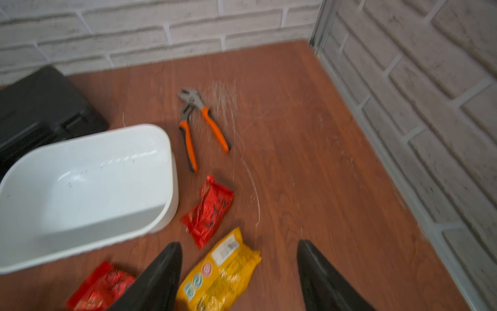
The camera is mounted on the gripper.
(1) How far away from the fingertips is the white storage box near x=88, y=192, in metres? Reply in plain English.
Solution: It's 0.342 m.
(2) Robot, how far are your fingertips from the yellow packet near x=218, y=279, in metres? Reply in plain English.
Solution: That's about 0.172 m.
(3) Tell me the distance from the viewpoint to the red packet near x=202, y=218. In metres, please. Reply in plain English.
Solution: Approximately 0.269 m.
(4) Estimate how far the red packet near x=202, y=218 sits to the left or right of the gripper tips. In metres, please. Reply in plain English.
Solution: About 0.060 m left.
